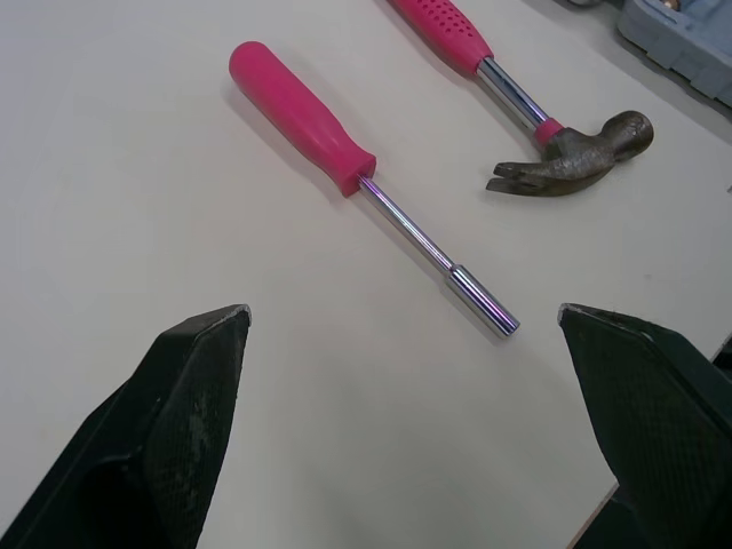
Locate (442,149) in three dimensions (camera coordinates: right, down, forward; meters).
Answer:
(0.036, -0.058, 0.208)

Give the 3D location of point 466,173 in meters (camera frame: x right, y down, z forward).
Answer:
(0.046, -0.045, 0.204)

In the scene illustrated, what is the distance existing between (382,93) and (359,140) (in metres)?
0.030

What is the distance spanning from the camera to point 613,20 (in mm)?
238

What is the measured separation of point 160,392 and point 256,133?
0.172m

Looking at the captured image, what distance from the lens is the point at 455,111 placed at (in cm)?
21.6

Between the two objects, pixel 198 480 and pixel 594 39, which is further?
pixel 594 39

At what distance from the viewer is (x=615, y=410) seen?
3.09 inches

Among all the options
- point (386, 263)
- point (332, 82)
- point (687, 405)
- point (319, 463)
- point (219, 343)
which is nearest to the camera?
point (687, 405)

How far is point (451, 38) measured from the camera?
0.216 metres

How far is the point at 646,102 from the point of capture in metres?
0.219

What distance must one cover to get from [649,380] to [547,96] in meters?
0.187

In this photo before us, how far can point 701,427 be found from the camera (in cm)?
5.9

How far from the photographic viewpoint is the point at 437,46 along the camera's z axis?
0.737ft

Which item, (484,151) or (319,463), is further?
(484,151)

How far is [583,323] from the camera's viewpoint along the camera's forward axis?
90 mm

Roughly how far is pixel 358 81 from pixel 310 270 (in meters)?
0.102

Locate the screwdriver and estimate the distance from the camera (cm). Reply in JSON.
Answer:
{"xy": [355, 172], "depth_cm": 18.9}
